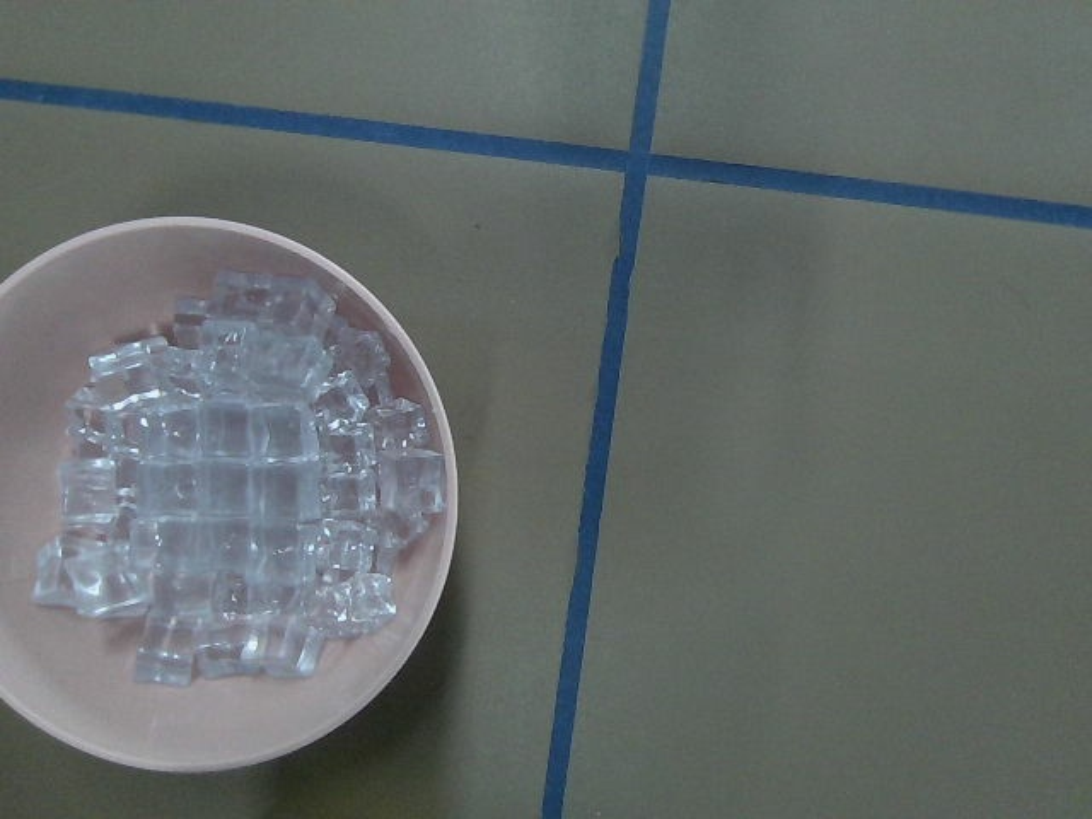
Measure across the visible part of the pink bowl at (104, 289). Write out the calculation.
Real size ≈ 19.7 cm
Edges: (228, 222), (228, 766)
Size in the image = 766 − 222 = 544 px
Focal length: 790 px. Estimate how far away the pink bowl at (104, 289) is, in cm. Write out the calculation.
Distance from the camera = focal length × real size ÷ size in the image = 790 × 19.7 ÷ 544 = 28.6 cm
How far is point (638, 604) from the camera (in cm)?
37.8
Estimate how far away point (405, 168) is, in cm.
37.6
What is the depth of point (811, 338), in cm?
37.3
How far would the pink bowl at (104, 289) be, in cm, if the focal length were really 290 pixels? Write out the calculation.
Distance from the camera = focal length × real size ÷ size in the image = 290 × 19.7 ÷ 544 = 10.5 cm
